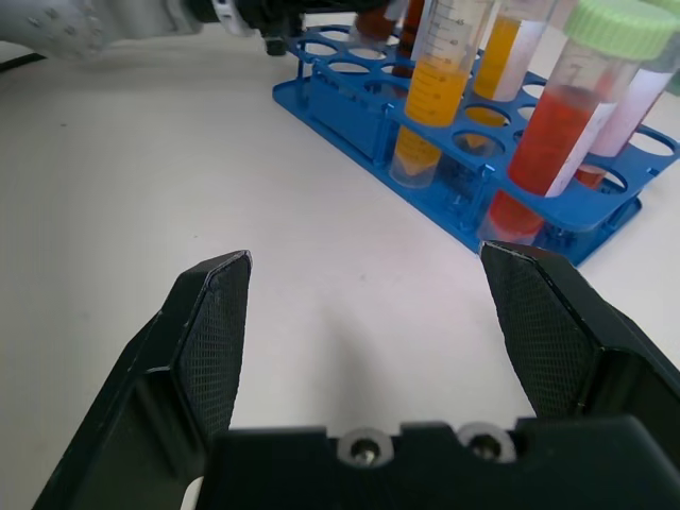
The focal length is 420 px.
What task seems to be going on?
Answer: A robot seems to be handling lab tubes.
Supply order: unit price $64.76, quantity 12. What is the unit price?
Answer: The unit price is $64.76.
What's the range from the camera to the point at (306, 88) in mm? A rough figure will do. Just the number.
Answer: 323
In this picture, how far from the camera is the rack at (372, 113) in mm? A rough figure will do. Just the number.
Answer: 251
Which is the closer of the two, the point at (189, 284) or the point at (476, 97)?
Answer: point at (189, 284)
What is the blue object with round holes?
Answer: A tube rack
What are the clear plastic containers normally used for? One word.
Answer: Storage
